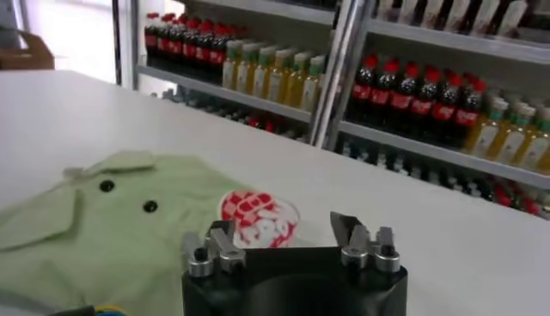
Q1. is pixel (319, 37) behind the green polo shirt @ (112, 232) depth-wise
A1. Yes.

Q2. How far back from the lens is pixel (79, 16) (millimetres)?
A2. ~2242mm.

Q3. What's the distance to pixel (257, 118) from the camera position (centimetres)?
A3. ~130.0cm.

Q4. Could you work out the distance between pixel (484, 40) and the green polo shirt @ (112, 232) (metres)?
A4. ~1.078m.

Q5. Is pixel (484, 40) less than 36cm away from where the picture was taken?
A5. No.

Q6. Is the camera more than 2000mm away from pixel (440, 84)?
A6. No.

